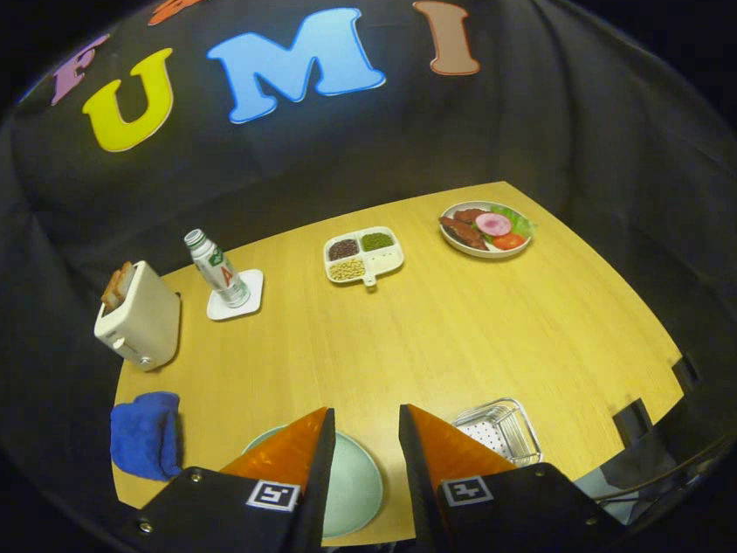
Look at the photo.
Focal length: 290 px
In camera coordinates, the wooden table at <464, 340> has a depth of 16 inches.
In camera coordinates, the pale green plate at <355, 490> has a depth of 10 inches.
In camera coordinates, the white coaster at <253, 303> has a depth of 22 inches.
